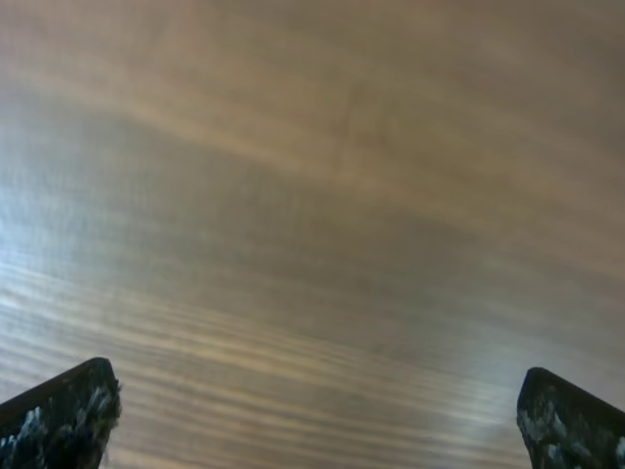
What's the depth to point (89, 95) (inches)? The camera is 11.9 inches from point (89, 95).
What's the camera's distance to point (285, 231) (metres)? 0.315 metres or so.
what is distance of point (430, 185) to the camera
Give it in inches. 14.5 inches, roughly.
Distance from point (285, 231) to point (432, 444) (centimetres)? The distance is about 18.8 centimetres.
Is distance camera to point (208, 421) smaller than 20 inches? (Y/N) Y
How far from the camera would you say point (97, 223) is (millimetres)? Close to 279 millimetres.
